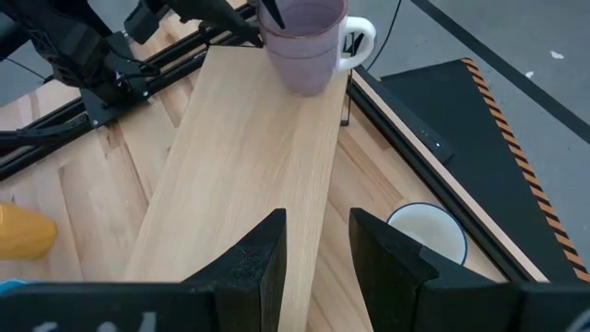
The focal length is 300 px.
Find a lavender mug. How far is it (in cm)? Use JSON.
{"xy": [304, 46], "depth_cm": 27.2}
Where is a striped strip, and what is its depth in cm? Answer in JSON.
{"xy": [554, 222], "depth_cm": 121.5}
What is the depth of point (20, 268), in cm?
49.5
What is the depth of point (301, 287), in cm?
28.4
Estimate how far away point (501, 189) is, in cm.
127.8
